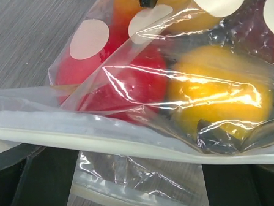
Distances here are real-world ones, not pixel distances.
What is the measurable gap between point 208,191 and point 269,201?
0.063 metres

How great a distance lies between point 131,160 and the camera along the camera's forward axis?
19.7cm

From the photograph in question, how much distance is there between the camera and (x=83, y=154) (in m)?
0.201

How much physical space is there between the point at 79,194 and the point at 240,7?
0.574 ft

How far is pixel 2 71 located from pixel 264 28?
0.261m

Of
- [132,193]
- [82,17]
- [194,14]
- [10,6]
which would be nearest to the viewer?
[194,14]

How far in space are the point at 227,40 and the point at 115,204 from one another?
0.142m

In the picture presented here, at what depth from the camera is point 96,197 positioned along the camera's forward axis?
191 mm

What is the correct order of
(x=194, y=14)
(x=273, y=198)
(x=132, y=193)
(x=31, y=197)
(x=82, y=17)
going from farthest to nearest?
(x=82, y=17) → (x=132, y=193) → (x=194, y=14) → (x=31, y=197) → (x=273, y=198)

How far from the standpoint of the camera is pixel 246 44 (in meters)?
0.126

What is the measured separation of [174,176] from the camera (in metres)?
0.189

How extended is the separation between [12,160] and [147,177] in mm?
126

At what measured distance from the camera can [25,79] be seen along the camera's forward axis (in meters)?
0.258

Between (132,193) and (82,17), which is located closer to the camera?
(132,193)

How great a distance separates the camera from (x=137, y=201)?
18.4 cm

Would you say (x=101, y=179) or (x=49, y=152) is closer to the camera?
(x=49, y=152)

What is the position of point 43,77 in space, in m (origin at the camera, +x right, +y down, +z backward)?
(-0.099, -0.027, -0.255)

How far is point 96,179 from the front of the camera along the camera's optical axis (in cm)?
19.4

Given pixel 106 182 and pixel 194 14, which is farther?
pixel 106 182

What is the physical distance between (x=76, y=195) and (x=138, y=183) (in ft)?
0.169

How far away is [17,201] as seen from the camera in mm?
75

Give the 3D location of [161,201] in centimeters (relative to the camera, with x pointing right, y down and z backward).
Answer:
(1.8, 7.4, -18.2)

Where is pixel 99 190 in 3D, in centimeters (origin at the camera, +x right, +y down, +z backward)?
(-3.0, 6.8, -19.1)
